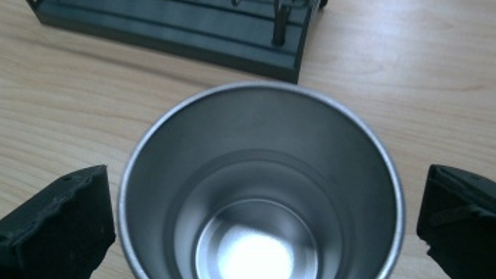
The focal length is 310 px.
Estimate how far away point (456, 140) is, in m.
0.19
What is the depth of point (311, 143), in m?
0.12
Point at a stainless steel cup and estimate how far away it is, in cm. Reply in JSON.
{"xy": [260, 206], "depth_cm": 14.3}
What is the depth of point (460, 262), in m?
0.07
